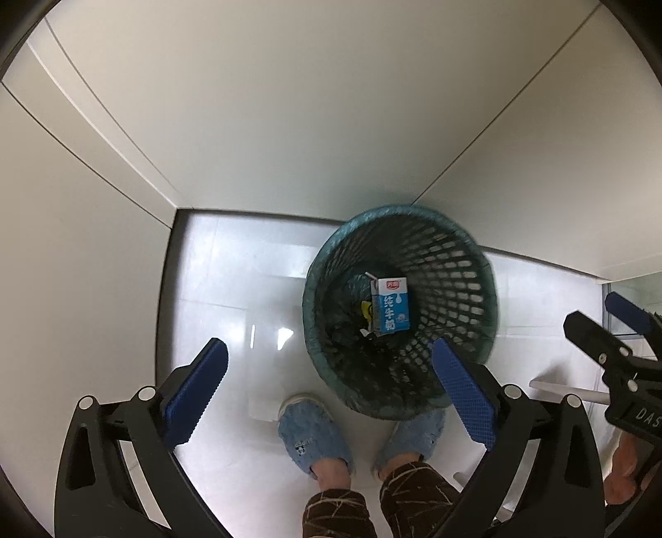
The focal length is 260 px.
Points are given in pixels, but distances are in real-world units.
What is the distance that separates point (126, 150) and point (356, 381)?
0.443 m

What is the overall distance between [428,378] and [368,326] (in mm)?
189

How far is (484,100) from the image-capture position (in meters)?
0.142

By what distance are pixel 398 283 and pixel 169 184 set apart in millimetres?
456

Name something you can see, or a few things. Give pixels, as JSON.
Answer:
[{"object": "mesh bin", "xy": [455, 257]}]

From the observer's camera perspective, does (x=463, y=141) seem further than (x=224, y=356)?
Yes

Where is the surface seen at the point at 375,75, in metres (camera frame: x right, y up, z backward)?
(0.035, 0.148, -0.146)

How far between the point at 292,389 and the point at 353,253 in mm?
322

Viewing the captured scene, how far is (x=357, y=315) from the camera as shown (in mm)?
517

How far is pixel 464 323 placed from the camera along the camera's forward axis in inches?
14.25

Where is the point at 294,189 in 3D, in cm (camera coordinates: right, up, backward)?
(-4.9, 11.9, -35.2)

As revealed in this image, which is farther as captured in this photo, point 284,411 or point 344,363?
point 284,411

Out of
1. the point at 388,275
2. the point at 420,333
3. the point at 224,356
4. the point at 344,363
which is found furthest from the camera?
the point at 388,275

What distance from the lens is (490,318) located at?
1.012ft

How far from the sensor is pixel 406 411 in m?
0.268

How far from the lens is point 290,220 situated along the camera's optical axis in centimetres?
55.8

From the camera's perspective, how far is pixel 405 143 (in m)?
0.225

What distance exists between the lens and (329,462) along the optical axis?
410 millimetres
